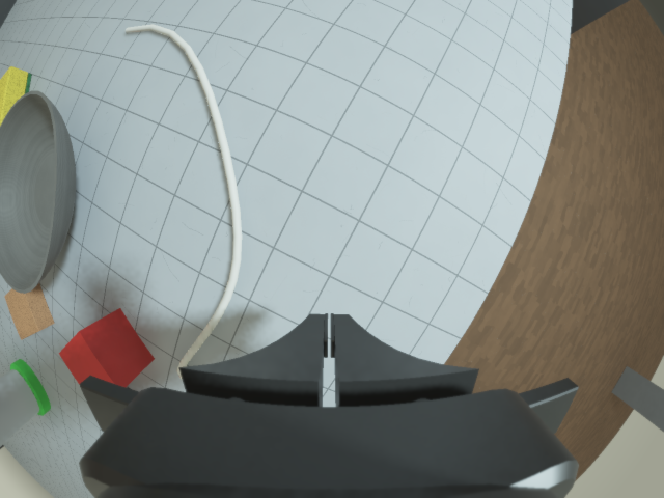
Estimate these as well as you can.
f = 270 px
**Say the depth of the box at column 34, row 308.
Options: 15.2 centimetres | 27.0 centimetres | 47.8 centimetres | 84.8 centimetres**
15.2 centimetres

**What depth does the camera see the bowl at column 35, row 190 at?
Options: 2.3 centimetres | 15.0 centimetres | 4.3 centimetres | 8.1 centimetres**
15.0 centimetres

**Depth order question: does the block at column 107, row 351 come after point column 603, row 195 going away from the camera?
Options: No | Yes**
No

